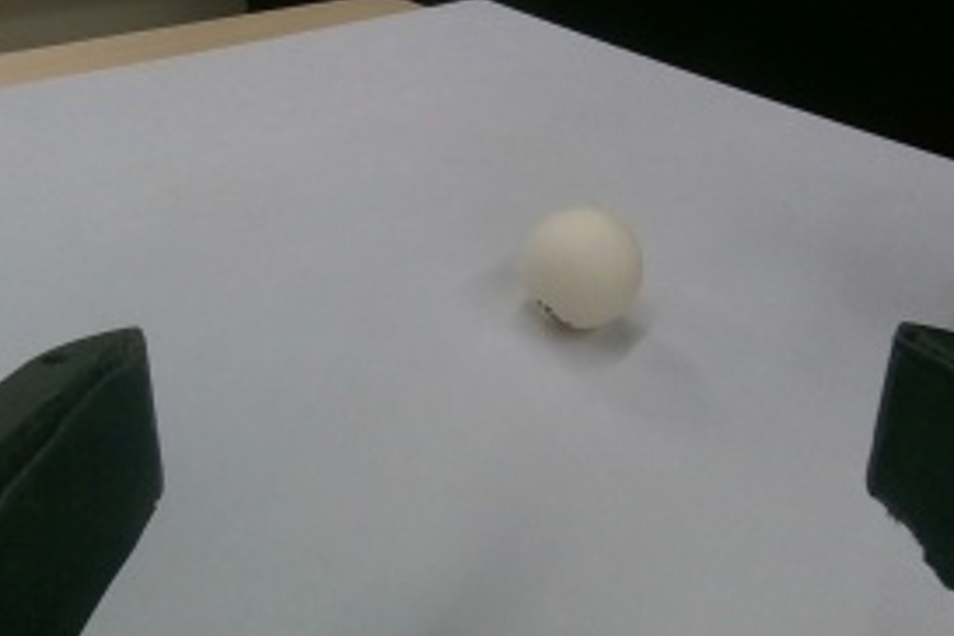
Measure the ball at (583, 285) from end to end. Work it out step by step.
Actual size ≈ 3.9 cm
Edges: (583, 207), (583, 330)
Apparent size = 330 - 207 = 123 px
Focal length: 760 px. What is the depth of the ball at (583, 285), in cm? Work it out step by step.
Depth = focal length * actual size / apparent size = 760 * 3.9 / 123 = 24.1 cm
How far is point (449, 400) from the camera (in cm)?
22.6
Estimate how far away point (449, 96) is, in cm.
41.7
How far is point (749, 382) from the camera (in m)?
0.248
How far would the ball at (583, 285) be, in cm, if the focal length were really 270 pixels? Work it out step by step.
Depth = focal length * actual size / apparent size = 270 * 3.9 / 123 = 8.6 cm
